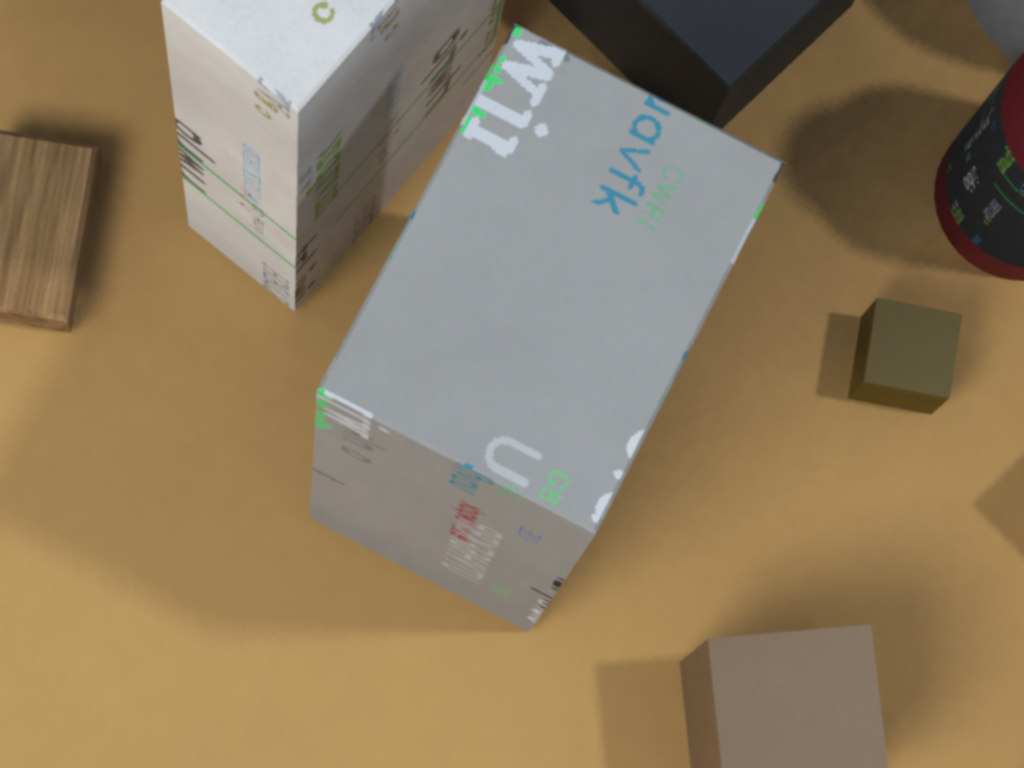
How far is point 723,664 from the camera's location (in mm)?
744

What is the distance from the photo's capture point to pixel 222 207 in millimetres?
760

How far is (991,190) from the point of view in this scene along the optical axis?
2.544ft

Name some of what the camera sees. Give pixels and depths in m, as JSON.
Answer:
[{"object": "box", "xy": [529, 326], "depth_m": 0.633}]

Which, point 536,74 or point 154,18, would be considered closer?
point 536,74

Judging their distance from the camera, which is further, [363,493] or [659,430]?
[659,430]

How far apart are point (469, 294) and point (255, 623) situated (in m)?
0.19

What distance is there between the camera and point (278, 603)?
0.79 m

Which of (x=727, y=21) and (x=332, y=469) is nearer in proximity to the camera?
(x=332, y=469)

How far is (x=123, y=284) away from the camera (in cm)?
80.7

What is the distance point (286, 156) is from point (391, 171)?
0.394ft

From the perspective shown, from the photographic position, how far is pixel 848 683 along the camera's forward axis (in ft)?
2.44

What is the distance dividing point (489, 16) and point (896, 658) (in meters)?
0.20

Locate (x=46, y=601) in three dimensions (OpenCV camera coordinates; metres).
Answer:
(-0.122, 0.057, 0.789)

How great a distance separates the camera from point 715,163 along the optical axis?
0.64 meters

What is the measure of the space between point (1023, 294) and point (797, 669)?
0.14 m

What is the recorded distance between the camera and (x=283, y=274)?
0.78 m

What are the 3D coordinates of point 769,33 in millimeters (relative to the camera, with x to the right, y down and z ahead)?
(66, -90, 774)
